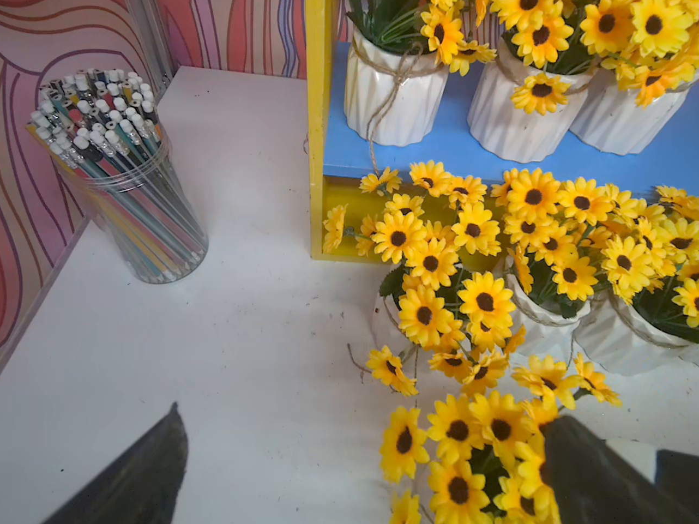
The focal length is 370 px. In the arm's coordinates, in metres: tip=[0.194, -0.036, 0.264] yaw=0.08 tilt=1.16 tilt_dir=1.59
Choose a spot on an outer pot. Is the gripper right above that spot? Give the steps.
Outer pot: at (406, 122)
Going straight down, the gripper lands at: (320, 513)
Gap right in the picture ≈ 0.049 m
Gap up in the picture ≈ 0.246 m
Picture right, in the arm's axes = (cos(yaw), sin(yaw)) = (cos(0.08), sin(0.08)) = (0.997, 0.080)
Picture up, in the arm's axes = (-sin(yaw), cos(yaw)) = (-0.080, 0.997)
Move = gap right × picture right + gap up × picture up = 0.049 × (0.997, 0.080) + 0.246 × (-0.080, 0.997) = (0.029, 0.249) m
New position = tip + move = (0.194, -0.036) + (0.029, 0.249) = (0.223, 0.213) m
Length of the move = √(0.029² + 0.249²) = 0.251 m
Lined up (within 0.02 m)? 0.251 ≥ 0.02, so no
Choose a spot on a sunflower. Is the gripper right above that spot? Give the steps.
Sunflower: at (457, 502)
Going straight down, the gripper lands at: (320, 513)
Gap right in the picture ≈ 0.061 m
Gap up in the picture ≈ -0.005 m, ignoring height (the point only appears above the landing spot because of the viewpoint)
Picture right, in the arm's axes = (cos(yaw), sin(yaw)) = (cos(0.08), sin(0.08)) = (0.997, 0.080)
Picture up, in the arm's axes = (-sin(yaw), cos(yaw)) = (-0.080, 0.997)
Move = gap right × picture right + gap up × picture up = 0.061 × (0.997, 0.080) + (-0.005) × (-0.080, 0.997) = (0.061, 0.000) m
New position = tip + move = (0.194, -0.036) + (0.061, 0.000) = (0.255, -0.036) m
Length of the move = √(0.061² + 0.000²) = 0.061 m
Lined up (within 0.02 m)? 0.061 ≥ 0.02, so no
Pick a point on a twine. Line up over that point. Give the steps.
Twine: at (410, 57)
Going straight down, the gripper lands at: (320, 513)
Gap right in the picture ≈ 0.040 m
Gap up in the picture ≈ 0.247 m
Picture right, in the arm's axes = (cos(yaw), sin(yaw)) = (cos(0.08), sin(0.08)) = (0.997, 0.080)
Picture up, in the arm's axes = (-sin(yaw), cos(yaw)) = (-0.080, 0.997)
Move = gap right × picture right + gap up × picture up = 0.040 × (0.997, 0.080) + 0.247 × (-0.080, 0.997) = (0.020, 0.249) m
New position = tip + move = (0.194, -0.036) + (0.020, 0.249) = (0.214, 0.213) m
Length of the move = √(0.020² + 0.249²) = 0.250 m
Lined up before the move (within 0.02 m)? 0.250 ≥ 0.02, so no
